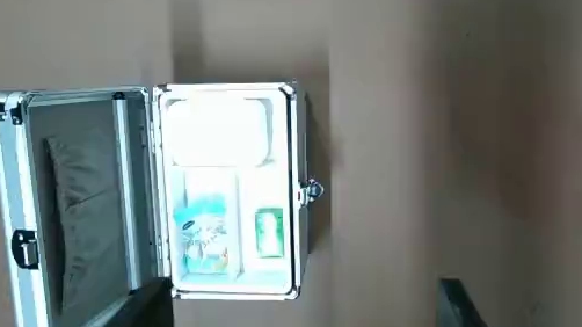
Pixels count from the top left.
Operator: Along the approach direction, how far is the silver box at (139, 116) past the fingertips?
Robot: 0.350 metres.
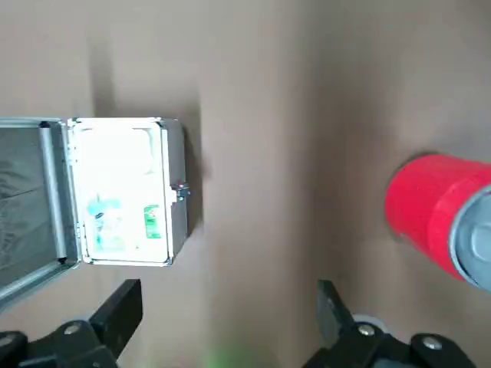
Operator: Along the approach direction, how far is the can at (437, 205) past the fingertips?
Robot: 0.276 metres.
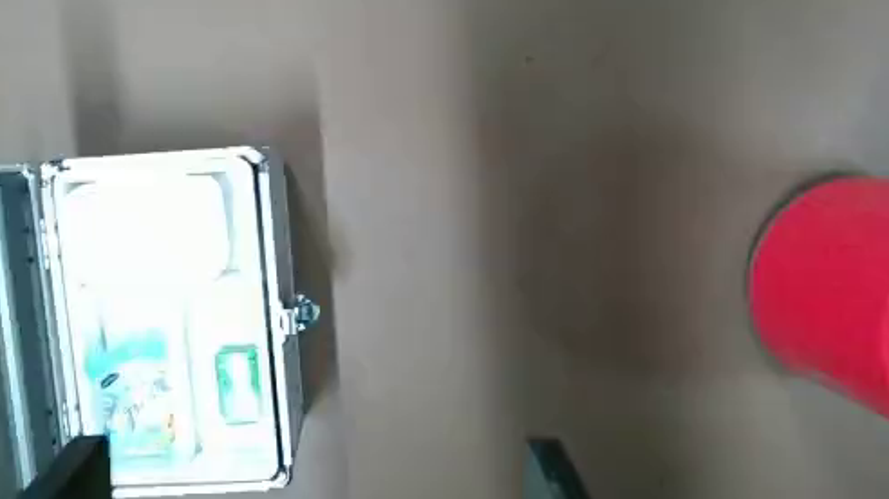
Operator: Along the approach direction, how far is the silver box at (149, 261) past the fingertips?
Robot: 0.350 metres.
